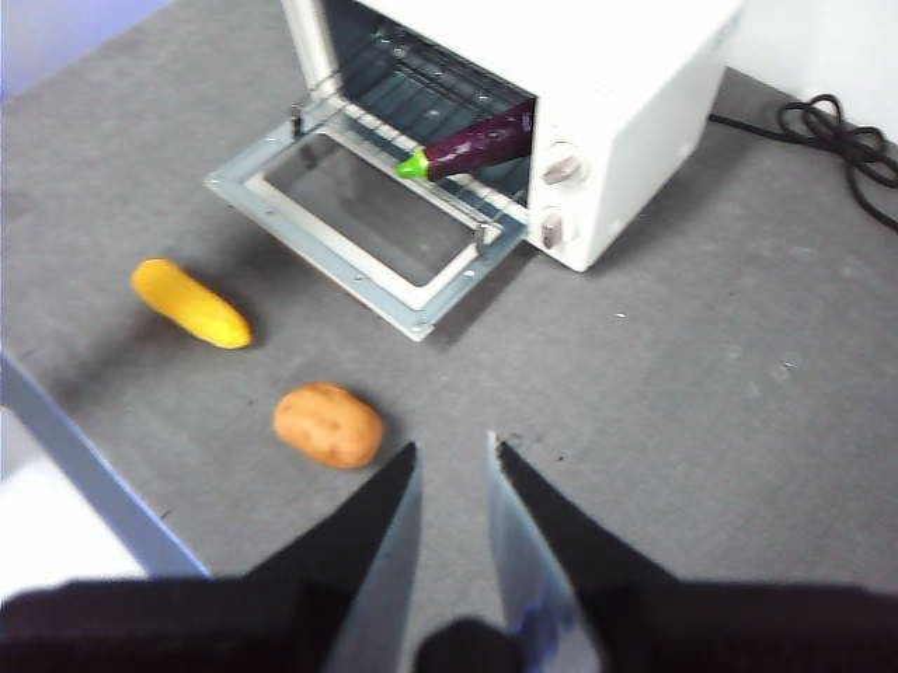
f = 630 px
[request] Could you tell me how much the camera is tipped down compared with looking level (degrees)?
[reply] approx. 62°
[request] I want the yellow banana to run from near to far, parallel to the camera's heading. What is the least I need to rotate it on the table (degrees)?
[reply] approx. 48°
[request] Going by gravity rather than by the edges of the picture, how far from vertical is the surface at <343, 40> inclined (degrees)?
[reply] approx. 4°
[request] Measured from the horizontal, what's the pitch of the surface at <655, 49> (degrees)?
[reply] approx. 2°
